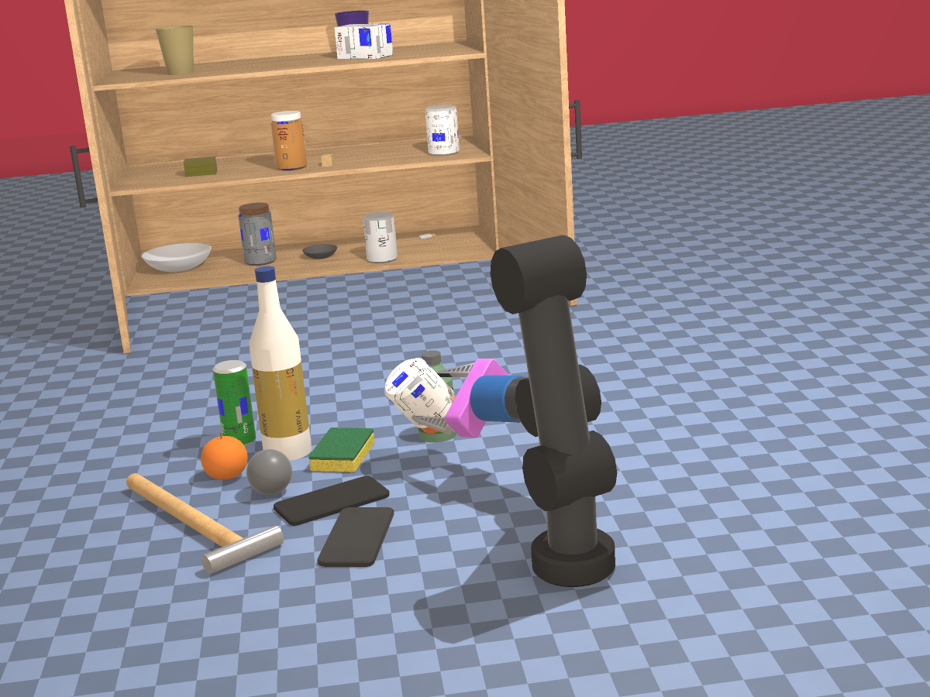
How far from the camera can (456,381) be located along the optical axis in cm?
223.8

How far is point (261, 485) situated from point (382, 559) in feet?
0.880

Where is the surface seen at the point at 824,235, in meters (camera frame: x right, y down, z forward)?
(0.857, -0.270, 2.996)

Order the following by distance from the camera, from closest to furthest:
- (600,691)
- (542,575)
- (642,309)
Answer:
(600,691)
(542,575)
(642,309)

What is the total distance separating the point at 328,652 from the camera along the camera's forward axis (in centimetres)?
144.1

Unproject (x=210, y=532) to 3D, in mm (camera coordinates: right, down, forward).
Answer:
(-345, 249, 1704)

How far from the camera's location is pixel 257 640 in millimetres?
1474

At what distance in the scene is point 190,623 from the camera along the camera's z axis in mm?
1523

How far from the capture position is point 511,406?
1.708 metres

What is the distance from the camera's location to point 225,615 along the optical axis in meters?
1.534

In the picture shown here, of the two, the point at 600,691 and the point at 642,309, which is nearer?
the point at 600,691

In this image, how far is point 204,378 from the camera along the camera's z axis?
2345mm

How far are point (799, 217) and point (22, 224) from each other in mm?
2223

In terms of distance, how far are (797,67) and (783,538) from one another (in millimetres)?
3464

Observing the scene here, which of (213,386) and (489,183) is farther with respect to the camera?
(489,183)

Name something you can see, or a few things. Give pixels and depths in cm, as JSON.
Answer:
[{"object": "hammer", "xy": [208, 527], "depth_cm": 171.1}, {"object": "bottle", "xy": [278, 374], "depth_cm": 191.2}]

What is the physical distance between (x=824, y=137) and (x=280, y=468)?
9.425 ft

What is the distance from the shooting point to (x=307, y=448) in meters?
1.976
